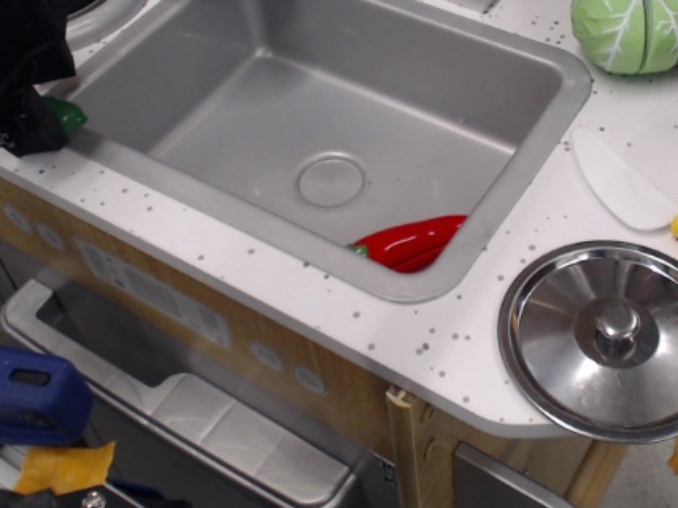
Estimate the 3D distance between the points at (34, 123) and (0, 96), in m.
0.020
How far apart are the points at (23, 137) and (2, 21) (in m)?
0.066
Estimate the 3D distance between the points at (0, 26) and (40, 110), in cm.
4.4
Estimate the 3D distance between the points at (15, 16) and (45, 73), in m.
0.088
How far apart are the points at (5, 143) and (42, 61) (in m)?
0.078
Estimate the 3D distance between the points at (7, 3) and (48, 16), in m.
0.018
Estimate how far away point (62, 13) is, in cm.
45.3
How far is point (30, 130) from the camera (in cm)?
45.8
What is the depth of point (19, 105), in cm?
44.4
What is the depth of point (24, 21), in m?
0.436
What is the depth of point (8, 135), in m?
0.441
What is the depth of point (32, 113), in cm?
45.0
